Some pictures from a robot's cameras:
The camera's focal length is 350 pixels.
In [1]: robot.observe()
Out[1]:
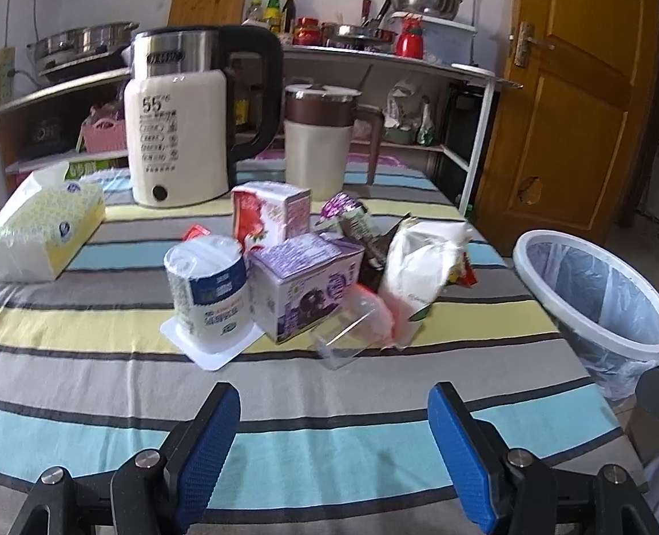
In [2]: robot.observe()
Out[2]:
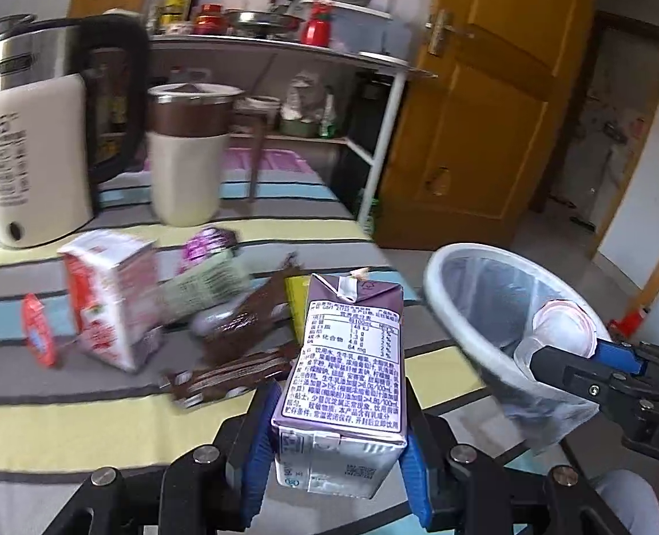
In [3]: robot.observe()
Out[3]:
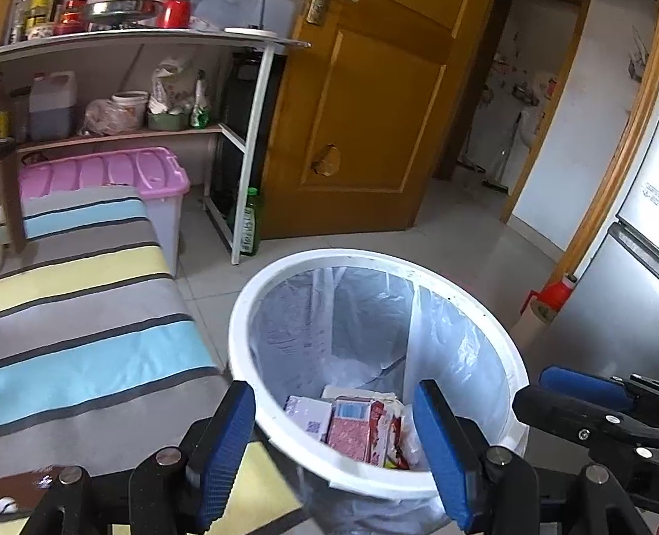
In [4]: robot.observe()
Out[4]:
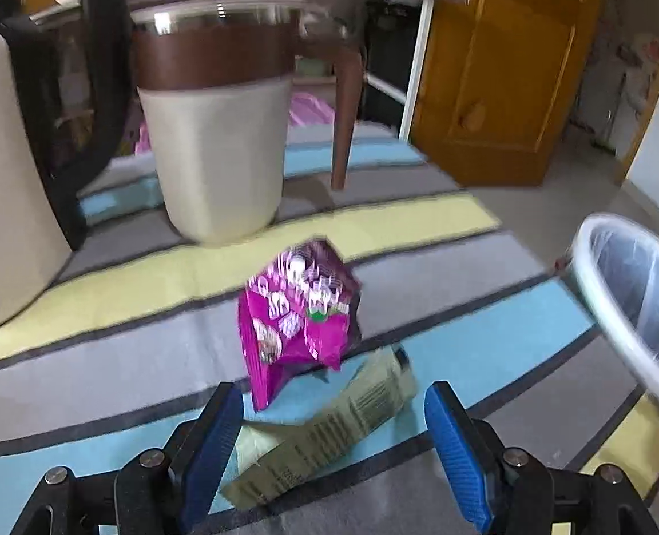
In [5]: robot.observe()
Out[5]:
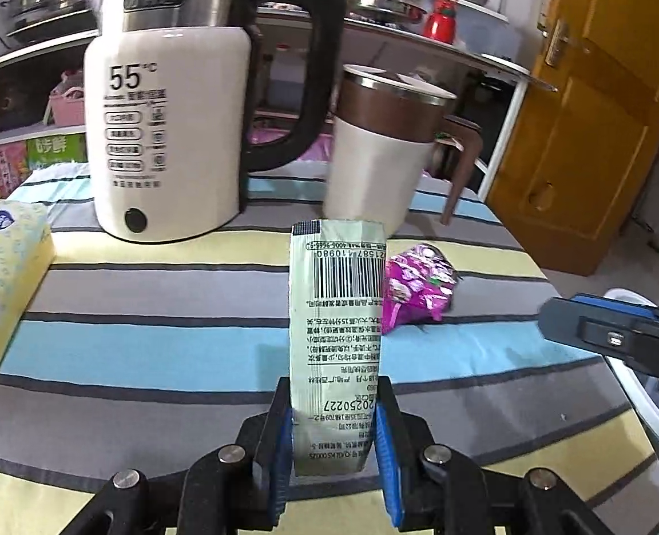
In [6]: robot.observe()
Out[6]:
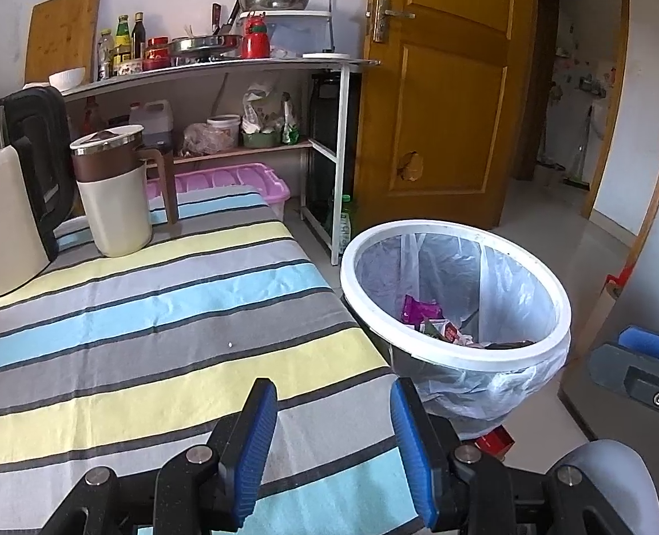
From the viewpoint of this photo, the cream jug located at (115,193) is 0.31 m away.
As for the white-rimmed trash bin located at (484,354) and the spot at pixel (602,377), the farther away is the white-rimmed trash bin located at (484,354).
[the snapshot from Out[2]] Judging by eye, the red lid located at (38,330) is 0.16 m from the camera.
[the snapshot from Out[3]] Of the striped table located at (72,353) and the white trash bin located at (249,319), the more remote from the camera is the white trash bin.
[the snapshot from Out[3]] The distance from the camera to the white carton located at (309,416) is 0.25 m.
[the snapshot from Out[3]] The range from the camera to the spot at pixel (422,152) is 1.46 m.
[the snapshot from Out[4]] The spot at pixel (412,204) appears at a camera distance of 0.25 m.
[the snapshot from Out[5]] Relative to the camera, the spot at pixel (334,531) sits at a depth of 0.12 m.
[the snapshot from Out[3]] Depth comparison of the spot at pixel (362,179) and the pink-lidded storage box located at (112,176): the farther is the spot at pixel (362,179).
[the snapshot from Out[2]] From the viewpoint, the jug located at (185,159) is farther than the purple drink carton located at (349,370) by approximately 0.19 m.
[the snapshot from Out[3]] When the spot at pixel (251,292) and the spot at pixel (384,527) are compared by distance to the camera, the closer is the spot at pixel (384,527).
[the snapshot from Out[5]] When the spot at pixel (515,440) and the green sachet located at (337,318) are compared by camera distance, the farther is the spot at pixel (515,440).
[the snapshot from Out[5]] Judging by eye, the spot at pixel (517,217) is 1.21 m from the camera.
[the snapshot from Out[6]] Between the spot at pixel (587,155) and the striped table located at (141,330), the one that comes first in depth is the striped table located at (141,330).
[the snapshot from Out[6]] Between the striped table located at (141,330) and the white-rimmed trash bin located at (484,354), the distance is 0.27 m.
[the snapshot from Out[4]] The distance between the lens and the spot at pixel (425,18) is 0.70 m.
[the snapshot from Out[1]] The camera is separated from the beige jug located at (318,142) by 0.39 m.
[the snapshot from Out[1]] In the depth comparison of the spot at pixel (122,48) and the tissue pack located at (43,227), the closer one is the tissue pack located at (43,227).
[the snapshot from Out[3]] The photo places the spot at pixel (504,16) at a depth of 2.11 m.
